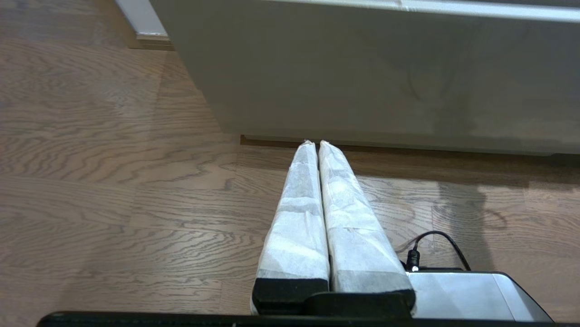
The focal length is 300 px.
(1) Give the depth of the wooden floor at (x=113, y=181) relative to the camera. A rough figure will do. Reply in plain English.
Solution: 929 mm.
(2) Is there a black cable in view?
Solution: Yes, at the lower right.
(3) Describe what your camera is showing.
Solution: My two gripper fingers, wrapped in whitish tape, point over a brown wood-look floor toward a plain grey upright panel, with a silvery device and a black cable at the lower right.
